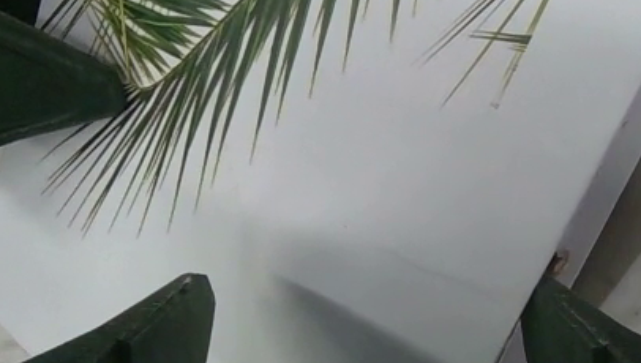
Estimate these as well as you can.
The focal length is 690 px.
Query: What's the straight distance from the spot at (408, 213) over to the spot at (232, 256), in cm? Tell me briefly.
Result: A straight line from the spot at (408, 213) to the spot at (232, 256) would be 5.1cm long.
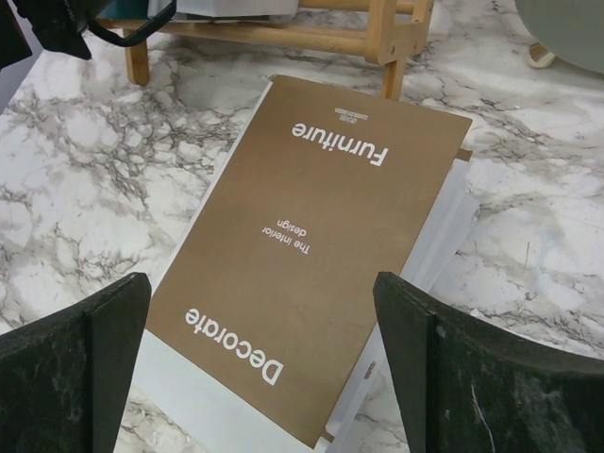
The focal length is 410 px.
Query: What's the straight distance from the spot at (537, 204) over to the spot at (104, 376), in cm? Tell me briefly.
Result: A straight line from the spot at (537, 204) to the spot at (104, 376) would be 35.7cm long.
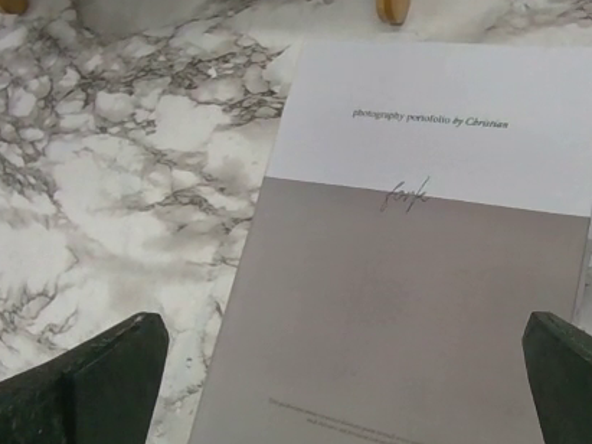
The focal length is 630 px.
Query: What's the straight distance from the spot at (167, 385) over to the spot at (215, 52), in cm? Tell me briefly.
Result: A straight line from the spot at (167, 385) to the spot at (215, 52) would be 22.9cm long.
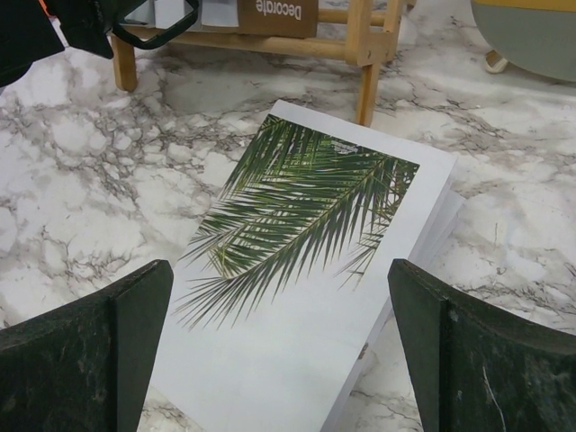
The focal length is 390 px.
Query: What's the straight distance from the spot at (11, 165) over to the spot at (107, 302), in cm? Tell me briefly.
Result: A straight line from the spot at (11, 165) to the spot at (107, 302) would be 59.0cm long.
